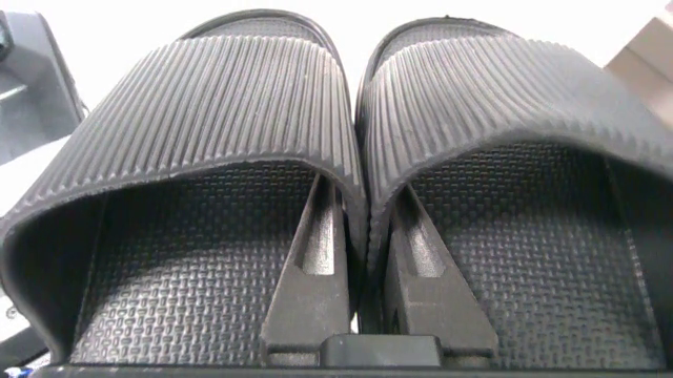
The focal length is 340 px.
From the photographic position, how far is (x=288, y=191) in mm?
117

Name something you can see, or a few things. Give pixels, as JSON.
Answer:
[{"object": "black slippers", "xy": [242, 125]}]

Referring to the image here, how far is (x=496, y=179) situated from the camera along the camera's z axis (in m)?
0.126

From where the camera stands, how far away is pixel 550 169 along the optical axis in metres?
0.122
